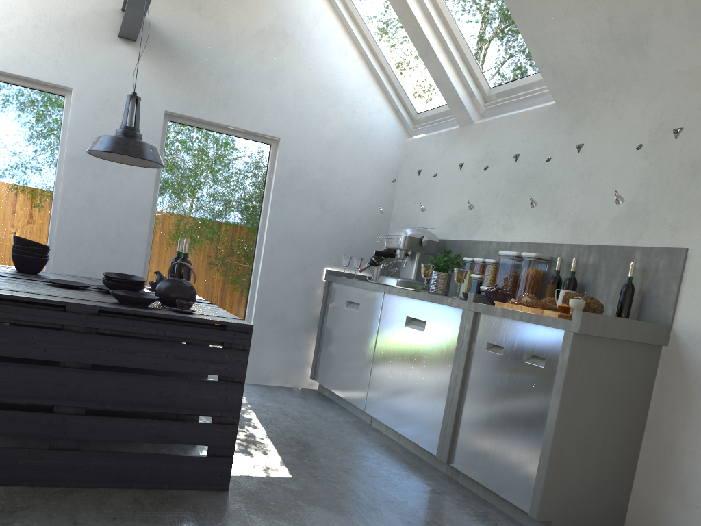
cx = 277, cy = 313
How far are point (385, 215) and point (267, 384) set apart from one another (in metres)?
1.88

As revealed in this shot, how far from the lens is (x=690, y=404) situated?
2.76m

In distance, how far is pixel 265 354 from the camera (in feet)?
17.3

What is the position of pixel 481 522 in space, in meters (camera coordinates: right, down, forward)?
(0.99, 1.02, 2.93)

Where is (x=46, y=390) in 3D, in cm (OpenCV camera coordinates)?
(-96, 32, 249)

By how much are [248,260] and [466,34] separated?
94.5 inches

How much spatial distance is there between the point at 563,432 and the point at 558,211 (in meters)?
1.51

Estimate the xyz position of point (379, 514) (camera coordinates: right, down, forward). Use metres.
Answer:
(0.48, 0.95, 2.83)

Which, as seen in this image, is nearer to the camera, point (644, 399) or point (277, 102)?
point (644, 399)

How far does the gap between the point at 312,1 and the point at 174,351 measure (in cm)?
371

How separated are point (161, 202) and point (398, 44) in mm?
2328

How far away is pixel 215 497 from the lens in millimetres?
2713

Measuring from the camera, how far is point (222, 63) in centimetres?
482

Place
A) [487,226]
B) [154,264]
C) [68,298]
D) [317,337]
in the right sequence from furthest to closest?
1. [317,337]
2. [154,264]
3. [487,226]
4. [68,298]

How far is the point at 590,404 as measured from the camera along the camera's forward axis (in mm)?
2815

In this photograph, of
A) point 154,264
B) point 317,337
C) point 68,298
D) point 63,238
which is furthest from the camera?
point 317,337

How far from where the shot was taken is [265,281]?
5186 mm

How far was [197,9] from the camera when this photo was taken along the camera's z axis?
15.4ft

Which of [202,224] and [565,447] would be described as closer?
[565,447]

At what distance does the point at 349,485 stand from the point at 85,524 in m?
1.42

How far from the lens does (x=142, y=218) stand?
478cm

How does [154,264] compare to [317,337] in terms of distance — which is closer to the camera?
[154,264]

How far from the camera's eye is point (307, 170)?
5174 mm
